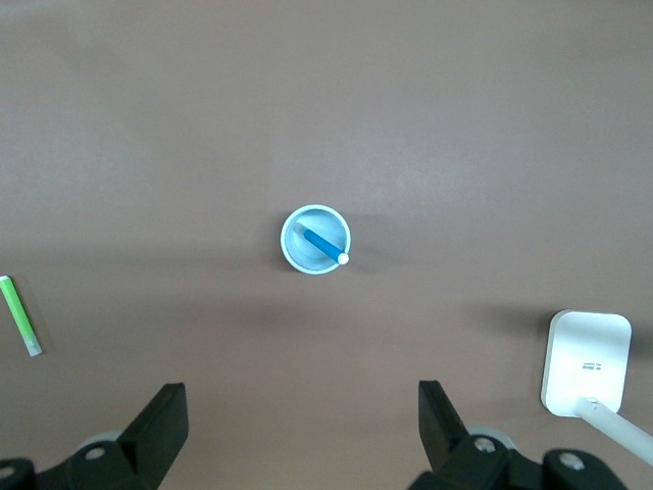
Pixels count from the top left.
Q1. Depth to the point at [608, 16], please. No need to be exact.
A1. 57 cm.

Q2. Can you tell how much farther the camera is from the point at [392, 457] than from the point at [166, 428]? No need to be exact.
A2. 51 cm.

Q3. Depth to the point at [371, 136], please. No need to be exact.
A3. 59 cm.

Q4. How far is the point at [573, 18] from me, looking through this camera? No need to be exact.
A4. 57 cm.

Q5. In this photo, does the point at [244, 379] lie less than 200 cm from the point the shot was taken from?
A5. Yes.

